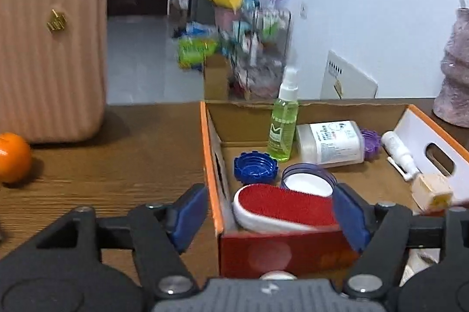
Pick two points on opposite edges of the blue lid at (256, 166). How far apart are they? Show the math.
Physical size ≈ 5.4 cm
Edges: (233, 168), (277, 166)
Size in the image = √((277 - 233)² + (168 - 166)²) = 44 px
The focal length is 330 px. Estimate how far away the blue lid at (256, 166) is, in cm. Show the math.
Depth = focal length × physical size / size in the image = 330 × 5.4 / 44 = 40.5 cm
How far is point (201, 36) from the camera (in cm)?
274.9
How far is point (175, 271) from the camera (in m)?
0.06
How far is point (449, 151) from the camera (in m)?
0.40
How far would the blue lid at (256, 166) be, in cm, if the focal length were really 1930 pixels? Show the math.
Depth = focal length × physical size / size in the image = 1930 × 5.4 / 44 = 236.9 cm
